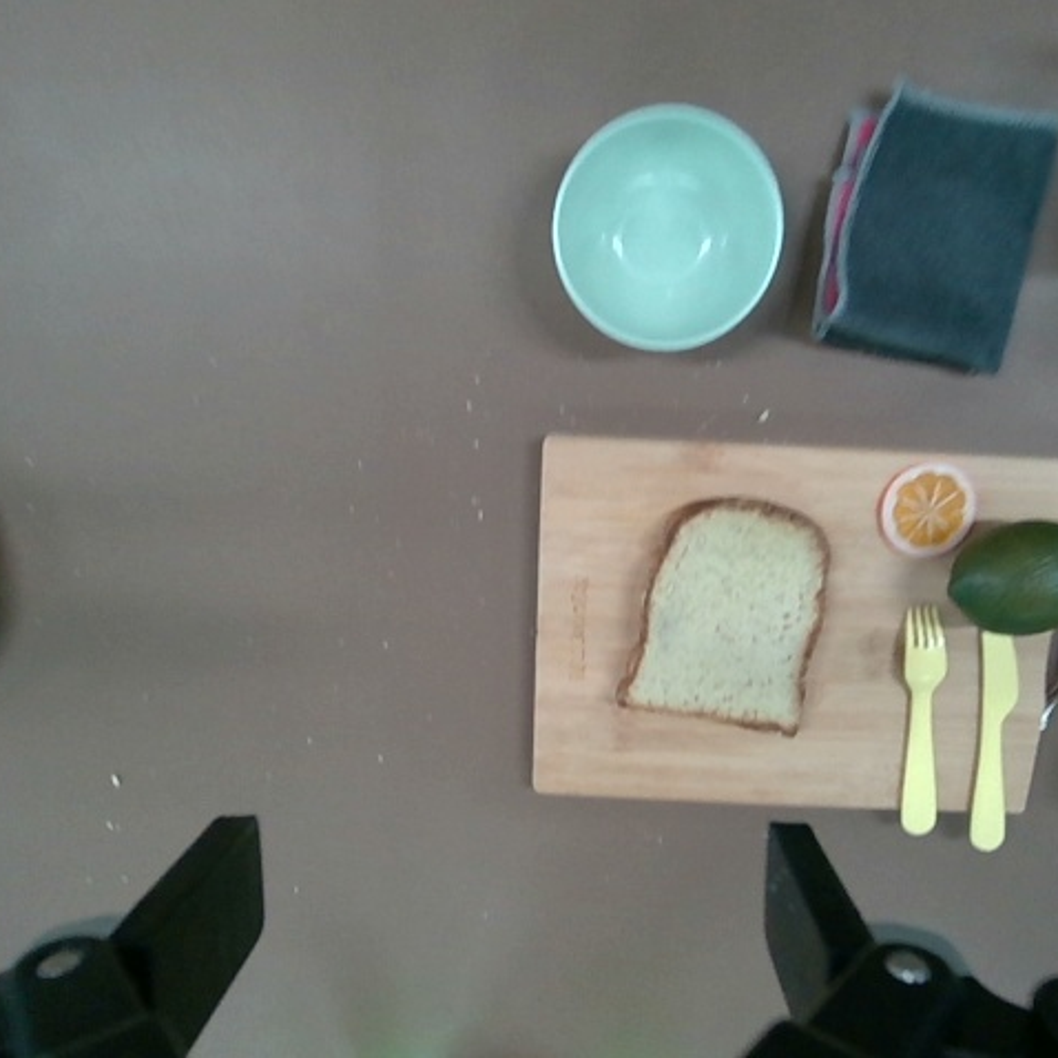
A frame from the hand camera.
Does the plain slice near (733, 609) have to move left or right to be centred horizontally in the picture? -> left
Is the 20 cm finger gap too small to fit the plain slice? -> nope
If the plain slice near (733, 609) marks the destination, how far should the cutting board near (609, 494) travel left/right, up/down and forward/back as the camera sees it? -> 7.5 cm right / 7.0 cm down / 0.1 cm back
